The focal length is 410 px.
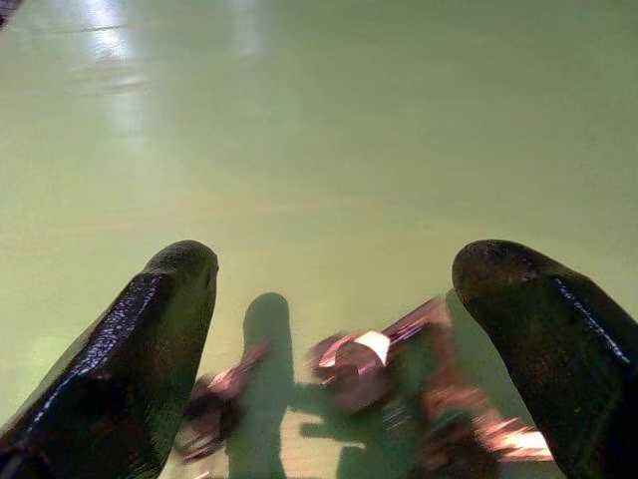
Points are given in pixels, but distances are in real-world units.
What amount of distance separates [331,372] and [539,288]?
0.065 metres

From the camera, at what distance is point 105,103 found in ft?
0.683

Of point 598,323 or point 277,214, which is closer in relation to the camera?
point 598,323

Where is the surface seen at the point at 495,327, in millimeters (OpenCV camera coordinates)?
(39, 20, 90)

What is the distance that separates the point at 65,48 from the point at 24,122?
0.069m

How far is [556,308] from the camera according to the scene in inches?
2.74

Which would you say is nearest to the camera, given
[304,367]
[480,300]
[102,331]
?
[102,331]

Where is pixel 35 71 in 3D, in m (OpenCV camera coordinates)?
(-0.163, -0.094, 0.231)

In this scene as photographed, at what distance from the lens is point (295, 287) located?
13.6cm

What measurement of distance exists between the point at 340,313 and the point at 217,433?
49mm

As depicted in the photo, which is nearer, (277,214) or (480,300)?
(480,300)

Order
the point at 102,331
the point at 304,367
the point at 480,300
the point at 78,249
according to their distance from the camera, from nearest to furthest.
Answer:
1. the point at 102,331
2. the point at 480,300
3. the point at 304,367
4. the point at 78,249

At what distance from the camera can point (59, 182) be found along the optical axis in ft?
0.571

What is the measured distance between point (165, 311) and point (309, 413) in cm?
6.1

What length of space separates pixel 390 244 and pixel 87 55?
0.218 meters

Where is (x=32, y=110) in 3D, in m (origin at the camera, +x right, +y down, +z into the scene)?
(-0.150, -0.065, 0.209)

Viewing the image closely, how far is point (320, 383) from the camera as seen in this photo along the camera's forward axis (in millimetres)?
117

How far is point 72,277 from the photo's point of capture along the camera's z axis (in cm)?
14.4

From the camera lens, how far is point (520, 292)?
7.9 centimetres

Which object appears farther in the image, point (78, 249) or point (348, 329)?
point (78, 249)

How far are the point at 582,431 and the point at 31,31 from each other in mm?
338

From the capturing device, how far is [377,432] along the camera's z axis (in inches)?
4.27

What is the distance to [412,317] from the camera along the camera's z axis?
0.125 metres
